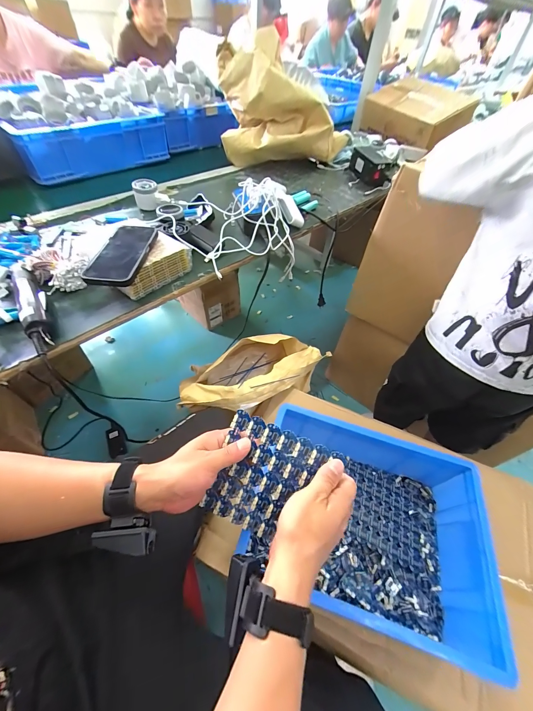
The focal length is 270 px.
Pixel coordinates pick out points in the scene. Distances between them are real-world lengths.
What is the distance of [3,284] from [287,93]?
820 mm

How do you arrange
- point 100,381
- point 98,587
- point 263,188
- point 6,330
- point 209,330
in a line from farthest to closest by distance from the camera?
point 209,330
point 100,381
point 263,188
point 6,330
point 98,587

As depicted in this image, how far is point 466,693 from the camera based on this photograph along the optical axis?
0.430m

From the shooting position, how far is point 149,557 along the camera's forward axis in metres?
0.404

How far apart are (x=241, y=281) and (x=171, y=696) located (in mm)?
1731

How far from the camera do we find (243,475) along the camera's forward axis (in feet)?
1.189

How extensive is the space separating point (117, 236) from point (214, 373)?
39.8 centimetres

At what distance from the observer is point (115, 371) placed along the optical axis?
1277 millimetres

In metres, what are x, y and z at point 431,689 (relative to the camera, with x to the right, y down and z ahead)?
(0.261, 0.527, 0.433)

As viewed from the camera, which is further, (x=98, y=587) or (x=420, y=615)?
(x=420, y=615)

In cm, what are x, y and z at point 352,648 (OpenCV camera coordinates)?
(14.5, 49.2, 46.0)

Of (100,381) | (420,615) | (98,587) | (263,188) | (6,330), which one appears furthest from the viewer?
(100,381)

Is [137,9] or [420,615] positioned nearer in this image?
[420,615]

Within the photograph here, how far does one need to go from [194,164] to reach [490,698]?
1464 millimetres

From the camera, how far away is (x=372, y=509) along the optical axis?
56.3 centimetres

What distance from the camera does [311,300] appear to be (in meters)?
1.575

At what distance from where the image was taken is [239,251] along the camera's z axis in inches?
24.17

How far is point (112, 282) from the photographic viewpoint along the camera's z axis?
42.8 cm

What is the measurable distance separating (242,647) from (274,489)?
0.474ft

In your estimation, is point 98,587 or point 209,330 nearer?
point 98,587

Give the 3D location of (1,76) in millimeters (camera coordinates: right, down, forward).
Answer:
(-1098, -1156, 1135)

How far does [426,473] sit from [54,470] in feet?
2.189

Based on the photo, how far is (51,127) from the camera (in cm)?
66.9
